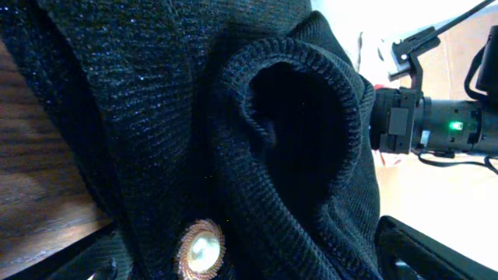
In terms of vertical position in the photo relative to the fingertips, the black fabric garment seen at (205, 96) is further up.
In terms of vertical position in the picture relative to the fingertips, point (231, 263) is further down.
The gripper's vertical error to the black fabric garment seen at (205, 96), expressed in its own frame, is 4.5 cm up.
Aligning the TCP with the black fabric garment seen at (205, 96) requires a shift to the left.
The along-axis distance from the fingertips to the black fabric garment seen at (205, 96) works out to 2.4 cm.
